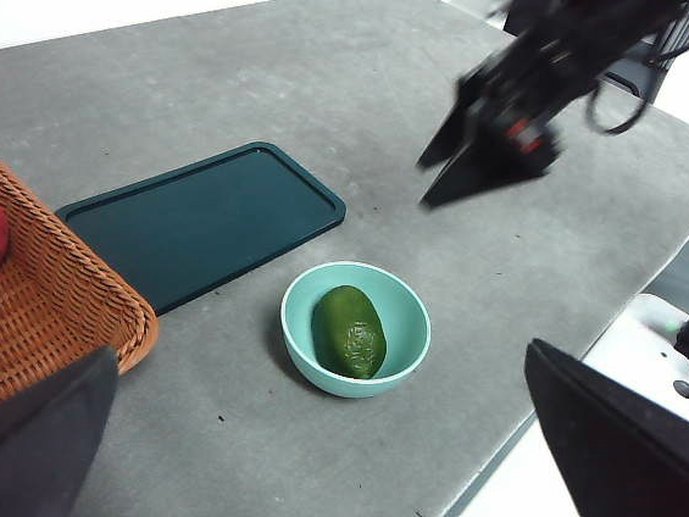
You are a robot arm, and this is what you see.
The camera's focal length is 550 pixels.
how far forward along the approach axis is the wicker basket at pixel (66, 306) relative to the finger tips
Report lengths in m. Just the number. Answer: 0.292
distance left right from fingers to the avocado, in m? Just the number. Use signs: + is left. Answer: -0.018
Is the wicker basket further left than the gripper is? True or false? Answer: True
How far should I advance the hand so its fingertips are level with the avocado, in m? Just the number. Answer: 0.279
